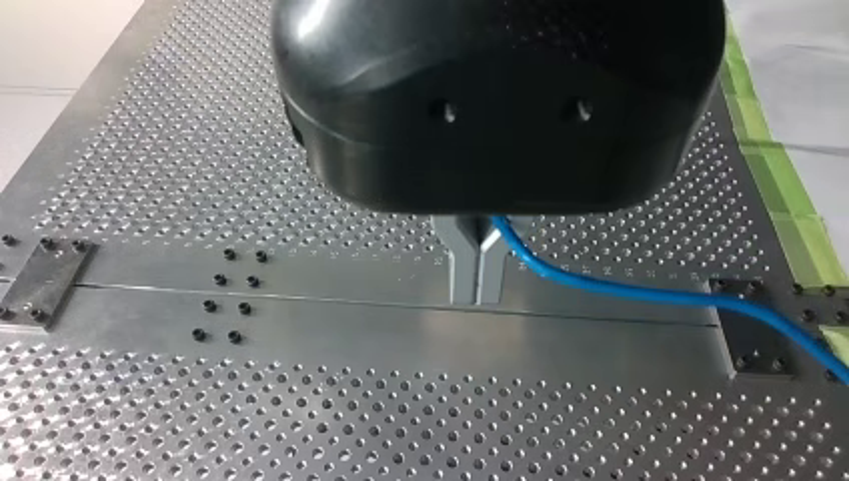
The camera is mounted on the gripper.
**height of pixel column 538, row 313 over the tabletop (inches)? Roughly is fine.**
0 in.

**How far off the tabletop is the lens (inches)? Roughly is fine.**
17 in.

